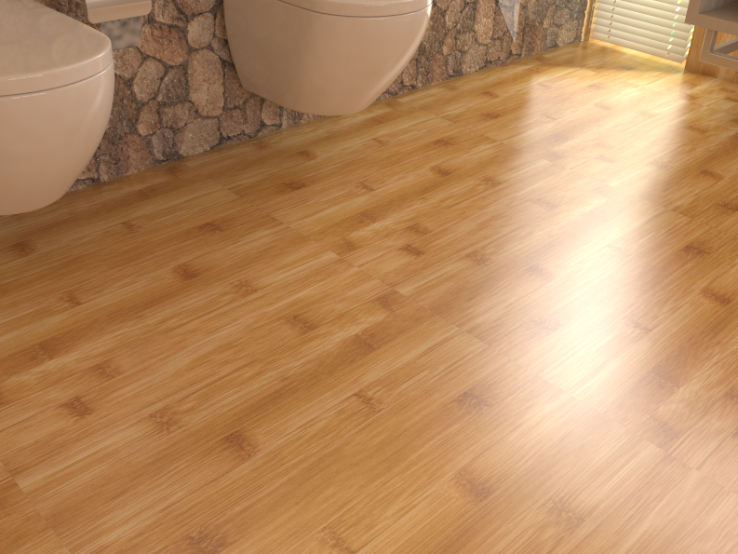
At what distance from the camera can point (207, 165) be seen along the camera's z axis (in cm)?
230

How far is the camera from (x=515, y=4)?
3.03m

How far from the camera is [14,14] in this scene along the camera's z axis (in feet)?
5.50

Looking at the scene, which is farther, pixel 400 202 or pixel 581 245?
pixel 400 202

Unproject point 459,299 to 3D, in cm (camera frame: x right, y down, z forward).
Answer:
(19, 5, 178)

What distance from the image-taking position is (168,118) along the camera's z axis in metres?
2.21

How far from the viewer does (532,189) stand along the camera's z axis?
2248mm

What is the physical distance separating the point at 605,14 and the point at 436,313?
2203 millimetres

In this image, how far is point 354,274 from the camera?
6.07 feet

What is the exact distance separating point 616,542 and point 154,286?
1.06 meters

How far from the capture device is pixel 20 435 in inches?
54.8

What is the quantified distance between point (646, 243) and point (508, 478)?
2.98 feet

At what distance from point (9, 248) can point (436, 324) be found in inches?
38.8

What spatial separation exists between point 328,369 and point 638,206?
3.52 feet

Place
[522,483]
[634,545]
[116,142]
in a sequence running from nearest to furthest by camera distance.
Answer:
[634,545] < [522,483] < [116,142]

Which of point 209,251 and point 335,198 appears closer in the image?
point 209,251

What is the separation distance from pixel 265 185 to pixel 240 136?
0.90ft

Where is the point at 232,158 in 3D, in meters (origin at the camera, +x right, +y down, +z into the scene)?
(-0.39, -0.34, 2.34)

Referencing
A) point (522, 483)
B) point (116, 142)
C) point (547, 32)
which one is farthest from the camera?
point (547, 32)

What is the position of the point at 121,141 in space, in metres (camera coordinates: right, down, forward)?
(-0.64, -0.35, 2.14)

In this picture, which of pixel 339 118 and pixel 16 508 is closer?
pixel 16 508

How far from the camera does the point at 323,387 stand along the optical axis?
4.98ft

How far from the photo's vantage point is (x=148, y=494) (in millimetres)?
1292
